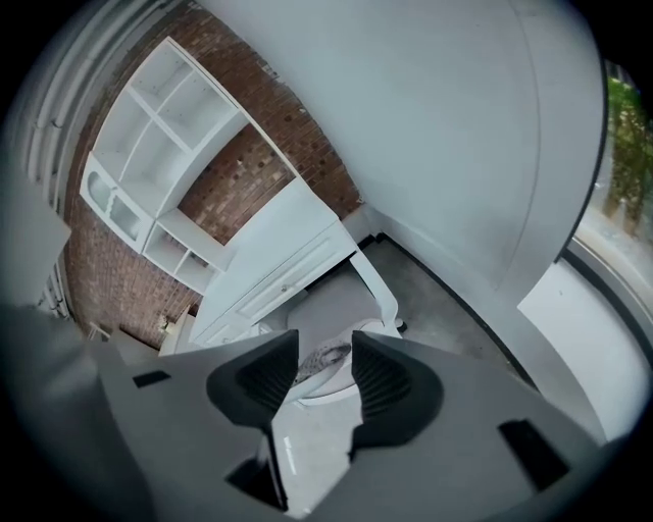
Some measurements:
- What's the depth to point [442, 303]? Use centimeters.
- 74.2 centimeters.
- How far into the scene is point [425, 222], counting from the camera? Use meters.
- 0.578 meters.
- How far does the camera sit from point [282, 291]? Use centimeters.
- 53.7 centimeters.
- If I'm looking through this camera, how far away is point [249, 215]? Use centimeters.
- 98.1 centimeters.
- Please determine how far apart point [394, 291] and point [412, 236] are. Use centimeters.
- 38.9 centimeters.
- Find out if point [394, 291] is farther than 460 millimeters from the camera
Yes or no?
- Yes.
